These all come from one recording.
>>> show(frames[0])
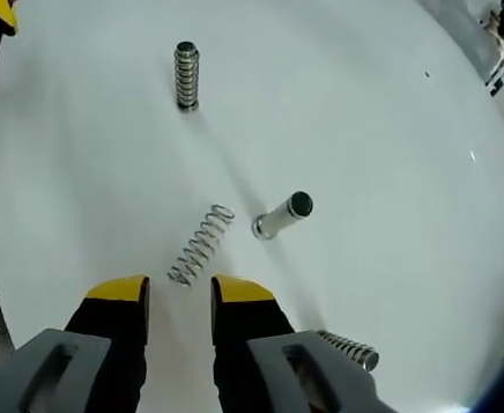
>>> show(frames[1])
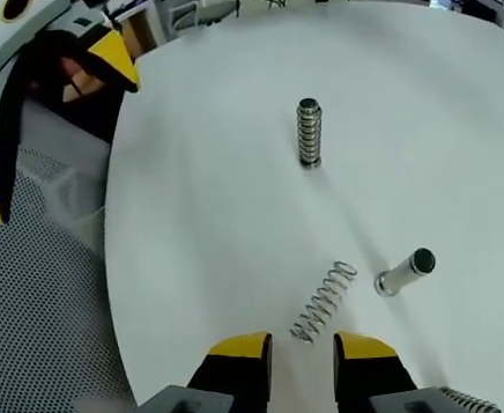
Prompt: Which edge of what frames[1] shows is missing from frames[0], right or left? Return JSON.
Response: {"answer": "left"}

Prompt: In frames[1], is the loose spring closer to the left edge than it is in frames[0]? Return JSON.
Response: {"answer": "no"}

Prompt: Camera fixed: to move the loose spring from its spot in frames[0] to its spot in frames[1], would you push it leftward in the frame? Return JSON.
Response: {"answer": "no"}

